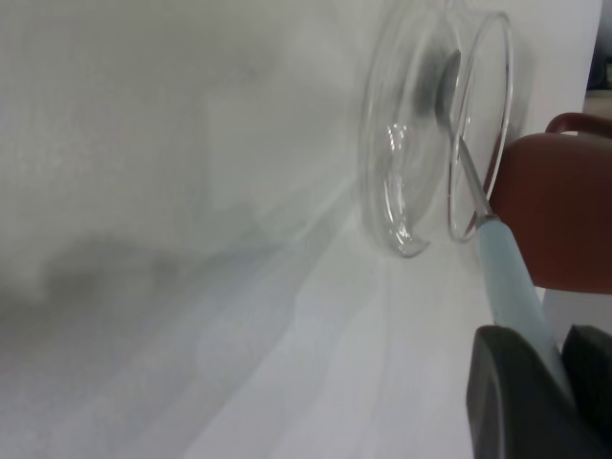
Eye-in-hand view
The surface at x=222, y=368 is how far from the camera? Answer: 131 millimetres
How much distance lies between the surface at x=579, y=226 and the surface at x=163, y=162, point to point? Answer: 269 millimetres
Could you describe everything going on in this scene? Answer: A dark gripper reaches in from the lower right, holding a utensil by its pale blue handle, with the metal end at a clear round dish. The dish rests on a plain whitish surface with soft shadows across it. A reddish-brown object with a curved handle-like part sits at the right edge.
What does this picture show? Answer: It shows a gripper holding a pale blue-handled metal utensil at a clear round container on a light surface, with a reddish-brown object nearby.
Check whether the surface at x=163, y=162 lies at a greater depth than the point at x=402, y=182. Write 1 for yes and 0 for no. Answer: 0
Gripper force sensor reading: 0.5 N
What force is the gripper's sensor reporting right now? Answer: 0.5 N
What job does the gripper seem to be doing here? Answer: It seems to be using a spoon-like utensil in a clear dish.
